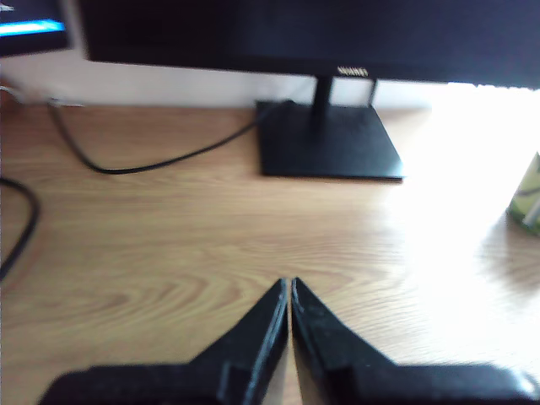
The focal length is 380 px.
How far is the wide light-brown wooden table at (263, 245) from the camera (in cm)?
37.0
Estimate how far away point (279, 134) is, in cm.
50.6
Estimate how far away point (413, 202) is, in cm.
43.6
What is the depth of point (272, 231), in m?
0.38
